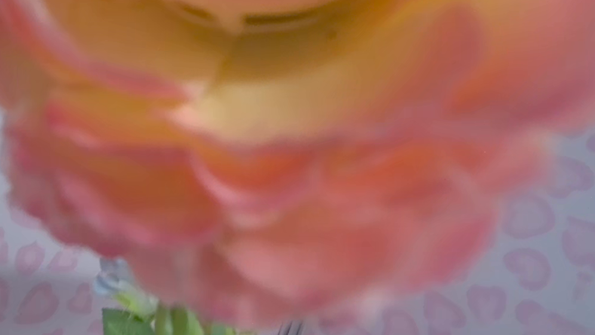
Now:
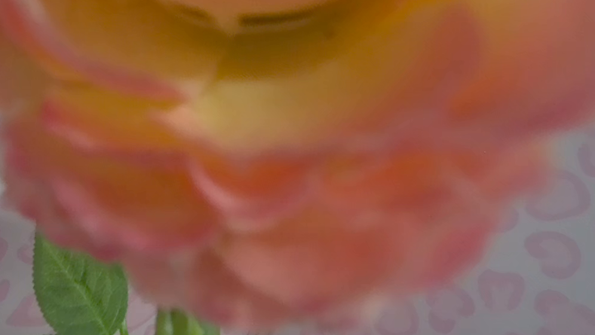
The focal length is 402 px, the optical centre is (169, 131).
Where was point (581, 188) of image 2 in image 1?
[547, 208]
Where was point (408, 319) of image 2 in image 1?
[410, 333]
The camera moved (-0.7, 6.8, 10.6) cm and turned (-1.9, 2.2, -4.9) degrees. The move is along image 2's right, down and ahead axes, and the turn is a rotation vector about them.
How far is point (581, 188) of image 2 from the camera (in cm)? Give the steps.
Same point in image 1: (547, 208)
Lens distortion: small
Corrected for the turn = (547, 208) rotated by (1.9, -2.2, 4.9) degrees = (510, 222)
Parallax in x = 510 - 581 = -71 px
Pixels from centre = 510 - 169 = 341 px
Depth = (focal length · move right - pixels from centre · move ahead) / parallax = (402 · (-0.7) - 341 · 10.6) / (-71) = (-281.4 - 3614.6) / (-71) = -3896 / (-71) = 54.9 cm
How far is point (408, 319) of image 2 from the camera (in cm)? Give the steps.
Same point in image 1: (410, 333)
Lens distortion: small, but non-square pixels can throw off triangulation
Estimated depth ≈ 64.1 cm
